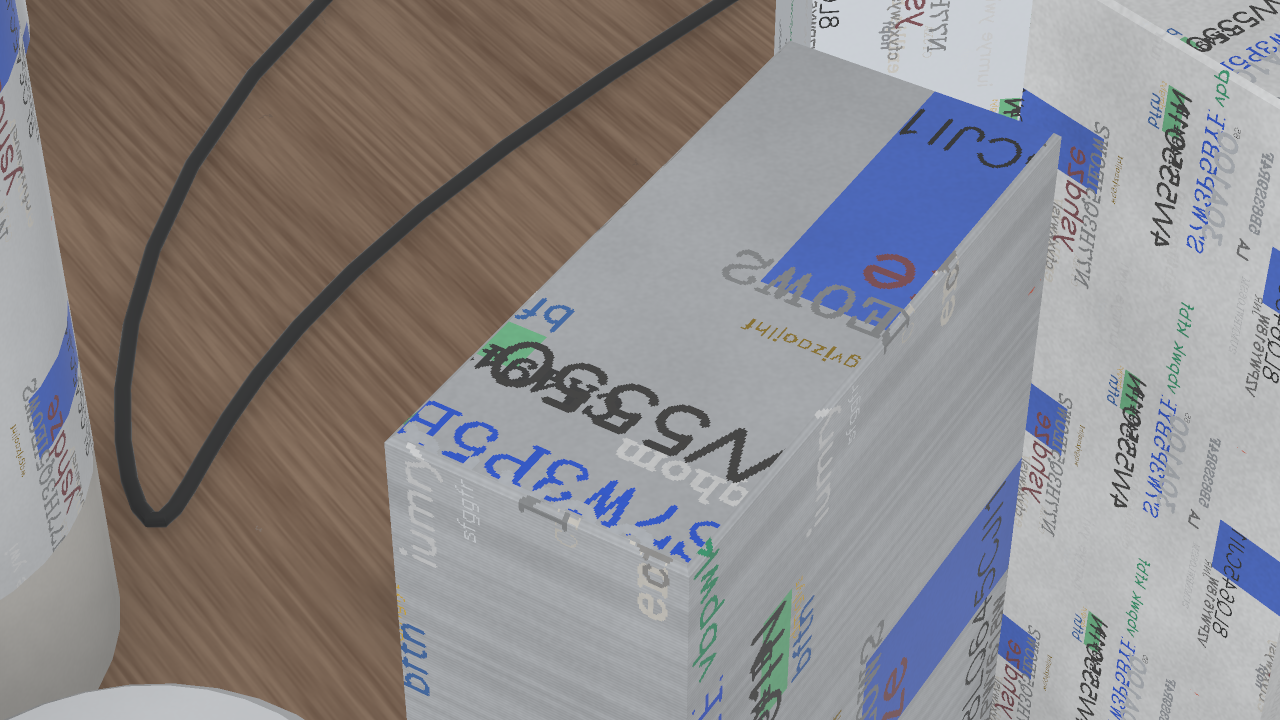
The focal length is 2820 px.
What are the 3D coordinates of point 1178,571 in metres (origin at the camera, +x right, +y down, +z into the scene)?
(0.082, 0.032, 0.428)

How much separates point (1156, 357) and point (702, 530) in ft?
0.425

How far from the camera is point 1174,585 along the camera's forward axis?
0.431m

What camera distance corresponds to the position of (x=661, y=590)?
0.302 metres

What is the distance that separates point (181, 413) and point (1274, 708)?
23.6cm

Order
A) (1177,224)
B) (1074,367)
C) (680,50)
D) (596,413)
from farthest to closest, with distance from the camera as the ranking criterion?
(680,50), (1074,367), (1177,224), (596,413)

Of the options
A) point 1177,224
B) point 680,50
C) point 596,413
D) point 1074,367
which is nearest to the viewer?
point 596,413

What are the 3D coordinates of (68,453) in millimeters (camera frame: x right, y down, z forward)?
(-97, 16, 478)

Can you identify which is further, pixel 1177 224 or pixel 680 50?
pixel 680 50

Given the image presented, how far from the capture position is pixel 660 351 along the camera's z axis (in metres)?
0.324

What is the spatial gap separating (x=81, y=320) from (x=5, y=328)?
142mm

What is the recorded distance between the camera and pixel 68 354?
474mm

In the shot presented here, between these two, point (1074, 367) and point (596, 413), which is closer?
point (596, 413)

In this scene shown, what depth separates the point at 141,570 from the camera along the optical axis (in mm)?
532

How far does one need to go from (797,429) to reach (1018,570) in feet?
0.516

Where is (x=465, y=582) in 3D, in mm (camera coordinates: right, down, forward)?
(-20, 25, 320)

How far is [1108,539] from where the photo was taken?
439mm

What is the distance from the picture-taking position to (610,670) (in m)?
0.315

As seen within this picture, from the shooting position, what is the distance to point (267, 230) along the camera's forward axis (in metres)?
0.609

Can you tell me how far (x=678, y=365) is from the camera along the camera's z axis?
0.322 m

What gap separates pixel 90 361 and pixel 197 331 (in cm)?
2.3
